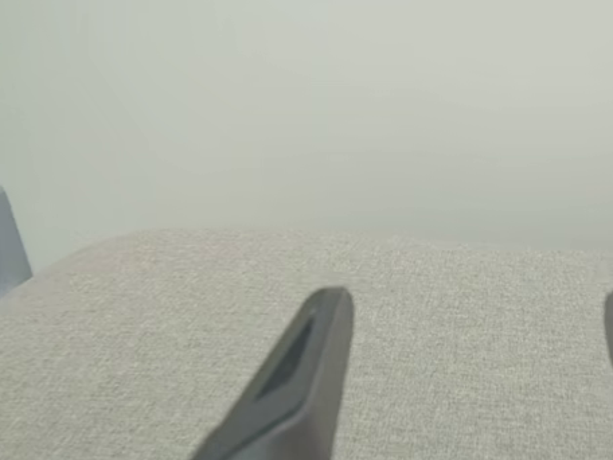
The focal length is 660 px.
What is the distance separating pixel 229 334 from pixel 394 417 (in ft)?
0.39

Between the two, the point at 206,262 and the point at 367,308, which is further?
the point at 206,262

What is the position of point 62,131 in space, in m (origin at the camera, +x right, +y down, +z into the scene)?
(-0.279, -0.115, 0.895)

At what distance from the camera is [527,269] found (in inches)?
16.20

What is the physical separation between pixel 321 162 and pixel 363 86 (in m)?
0.10

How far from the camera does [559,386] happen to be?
0.30 m

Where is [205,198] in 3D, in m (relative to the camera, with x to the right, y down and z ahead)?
(-0.117, -0.037, 0.870)

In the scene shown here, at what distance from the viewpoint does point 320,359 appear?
88mm

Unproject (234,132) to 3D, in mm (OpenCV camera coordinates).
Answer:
(-77, -110, 814)

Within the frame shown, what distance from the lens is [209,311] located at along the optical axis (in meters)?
0.41

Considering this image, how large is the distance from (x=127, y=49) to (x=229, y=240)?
0.40 m

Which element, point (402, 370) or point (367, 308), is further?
point (367, 308)

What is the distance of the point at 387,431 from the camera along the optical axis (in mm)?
292

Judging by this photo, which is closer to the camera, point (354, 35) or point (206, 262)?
point (206, 262)

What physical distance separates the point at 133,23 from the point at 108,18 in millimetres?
29

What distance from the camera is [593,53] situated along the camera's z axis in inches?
24.76

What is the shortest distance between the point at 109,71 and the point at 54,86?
0.250 ft

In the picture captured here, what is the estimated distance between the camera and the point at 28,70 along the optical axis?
872 millimetres

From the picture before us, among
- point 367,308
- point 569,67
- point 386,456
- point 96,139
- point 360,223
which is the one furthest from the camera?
point 96,139

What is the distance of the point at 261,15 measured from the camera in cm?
74.1

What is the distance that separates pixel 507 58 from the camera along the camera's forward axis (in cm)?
66.4

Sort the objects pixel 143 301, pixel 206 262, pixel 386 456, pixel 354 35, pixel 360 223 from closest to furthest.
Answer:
pixel 386 456
pixel 143 301
pixel 206 262
pixel 354 35
pixel 360 223

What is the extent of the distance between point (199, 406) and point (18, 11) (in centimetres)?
65.7
